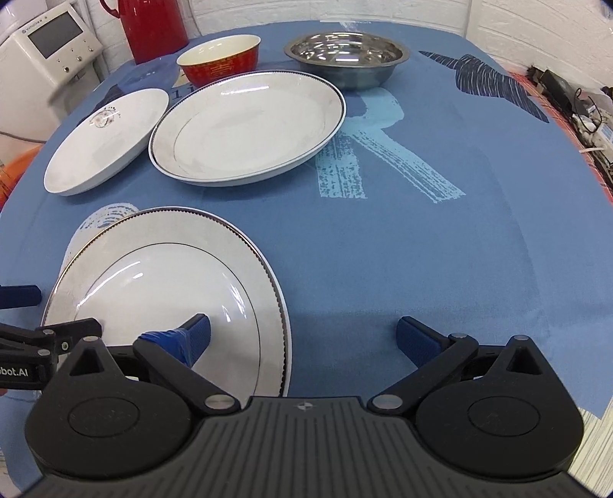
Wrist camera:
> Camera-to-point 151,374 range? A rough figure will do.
About 7cm.
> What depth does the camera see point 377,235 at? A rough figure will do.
About 19cm.
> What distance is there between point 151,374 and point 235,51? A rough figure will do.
About 40cm.
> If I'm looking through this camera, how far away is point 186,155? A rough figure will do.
About 23cm.
